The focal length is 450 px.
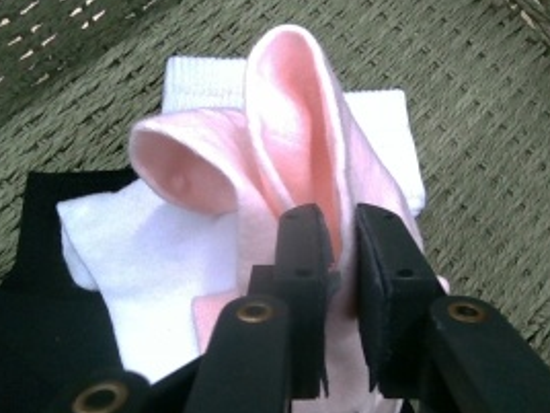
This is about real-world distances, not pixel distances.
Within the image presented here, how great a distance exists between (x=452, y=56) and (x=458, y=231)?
0.322 ft

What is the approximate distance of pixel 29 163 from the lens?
0.666ft

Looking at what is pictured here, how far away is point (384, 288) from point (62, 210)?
0.466 feet

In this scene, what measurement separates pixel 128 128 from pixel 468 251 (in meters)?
0.17

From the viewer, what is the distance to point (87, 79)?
21.6 cm

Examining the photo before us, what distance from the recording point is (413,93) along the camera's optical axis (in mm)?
232

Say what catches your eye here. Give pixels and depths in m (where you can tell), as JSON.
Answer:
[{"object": "white sock", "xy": [146, 266], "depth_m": 0.171}, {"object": "pink sock", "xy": [288, 122]}]

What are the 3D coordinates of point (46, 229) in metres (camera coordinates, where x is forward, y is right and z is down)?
(0.182, -0.092, 0.009)

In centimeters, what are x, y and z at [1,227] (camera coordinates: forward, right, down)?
(19.5, -11.7, 0.9)

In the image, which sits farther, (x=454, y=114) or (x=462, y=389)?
(x=454, y=114)

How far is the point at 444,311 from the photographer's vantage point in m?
0.07

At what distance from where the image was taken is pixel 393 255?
85 mm

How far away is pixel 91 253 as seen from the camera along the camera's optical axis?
172 millimetres

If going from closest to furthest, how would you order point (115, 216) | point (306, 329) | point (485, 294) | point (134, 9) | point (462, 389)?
point (462, 389), point (306, 329), point (115, 216), point (485, 294), point (134, 9)

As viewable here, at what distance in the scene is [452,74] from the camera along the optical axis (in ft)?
0.78

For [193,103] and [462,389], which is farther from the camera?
[193,103]

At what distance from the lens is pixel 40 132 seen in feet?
0.68

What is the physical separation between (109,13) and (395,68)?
0.477 ft
